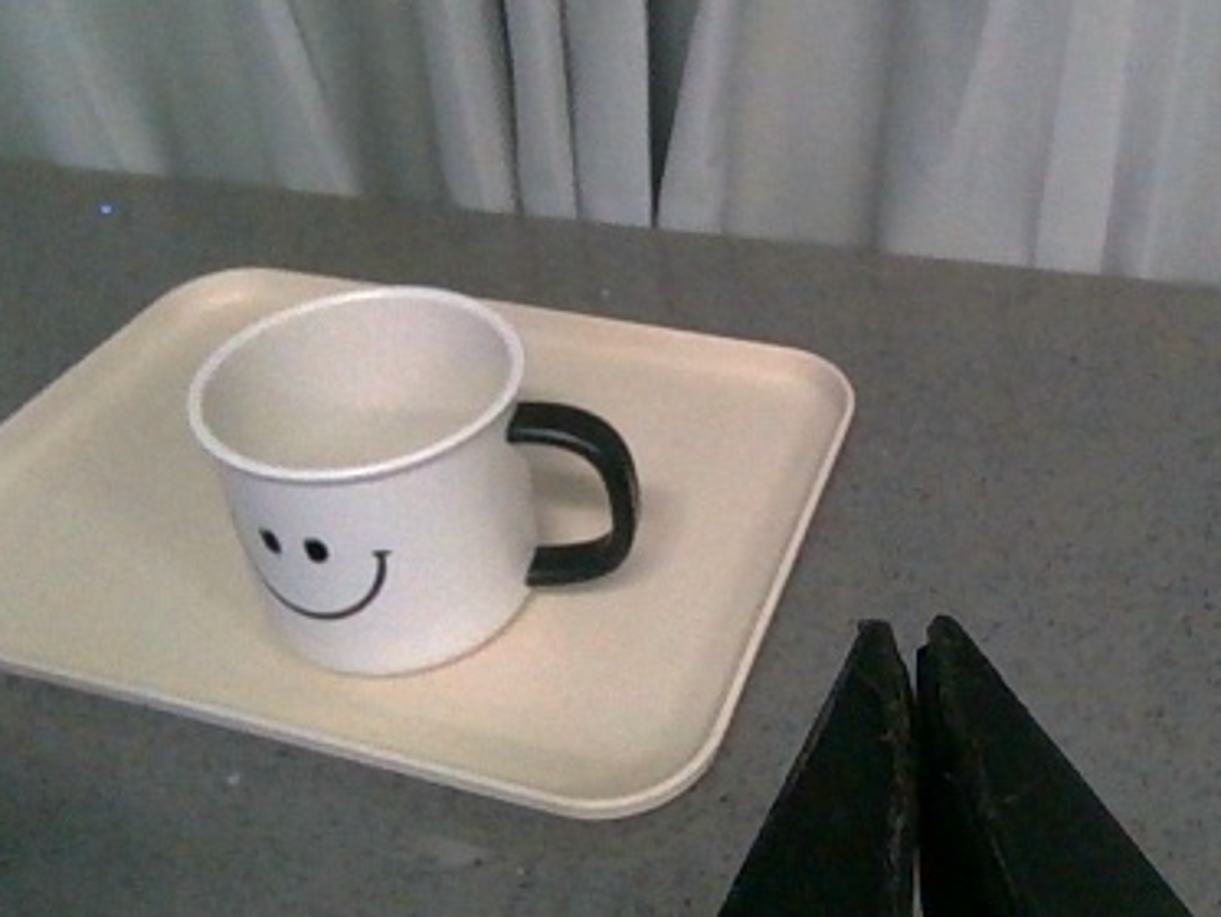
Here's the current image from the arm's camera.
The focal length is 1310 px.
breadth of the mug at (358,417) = 99 millimeters.
